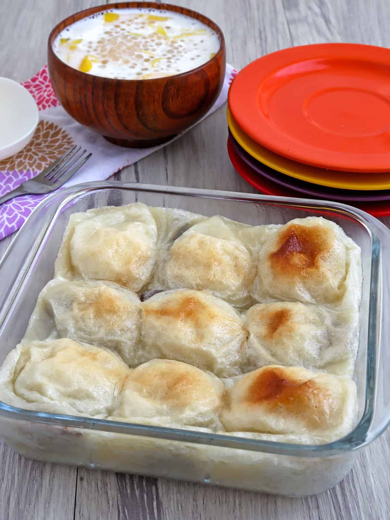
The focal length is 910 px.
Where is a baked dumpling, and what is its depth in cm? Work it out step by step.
Location: (291, 402)
Opposite edges: (227, 402), (356, 401)
Apparent size = √((356 - 227)² + (402 - 401)²) = 129 px
Actual size ≈ 6.3 cm
Depth = focal length × actual size / apparent size = 910 × 6.3 / 129 = 44.4 cm
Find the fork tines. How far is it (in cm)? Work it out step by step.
Location: (66, 164)
Opposite edges: (46, 179), (85, 149)
Apparent size = √((85 - 46)² + (179 - 149)²) = 49 px
Actual size ≈ 3.4 cm
Depth = focal length × actual size / apparent size = 910 × 3.4 / 49 = 63.1 cm
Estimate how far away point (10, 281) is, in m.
0.51
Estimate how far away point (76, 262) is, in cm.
52.0
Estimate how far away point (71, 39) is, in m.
0.65
